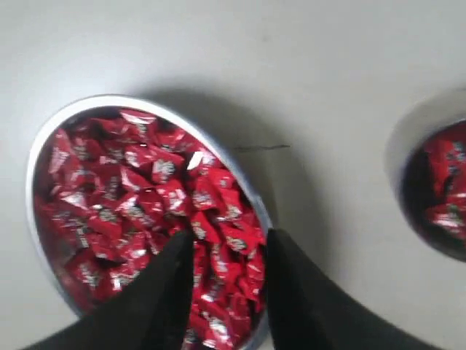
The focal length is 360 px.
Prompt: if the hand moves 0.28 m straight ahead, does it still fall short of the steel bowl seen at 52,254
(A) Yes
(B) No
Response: B

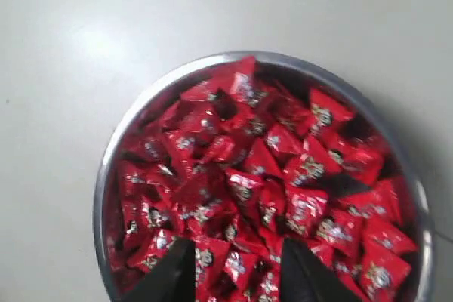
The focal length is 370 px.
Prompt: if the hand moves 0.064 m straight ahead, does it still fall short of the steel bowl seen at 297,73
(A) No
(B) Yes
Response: B

